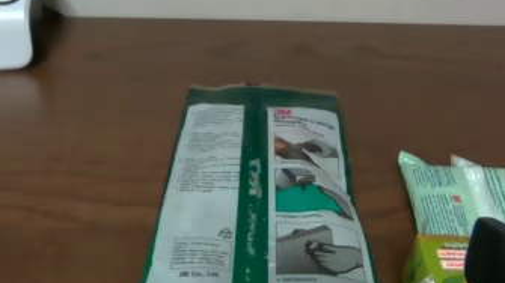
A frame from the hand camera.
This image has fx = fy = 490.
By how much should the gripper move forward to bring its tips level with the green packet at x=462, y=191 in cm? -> 19.2
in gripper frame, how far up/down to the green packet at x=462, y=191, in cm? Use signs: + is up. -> -12.3
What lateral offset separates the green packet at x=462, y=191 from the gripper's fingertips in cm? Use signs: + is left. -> -16.3
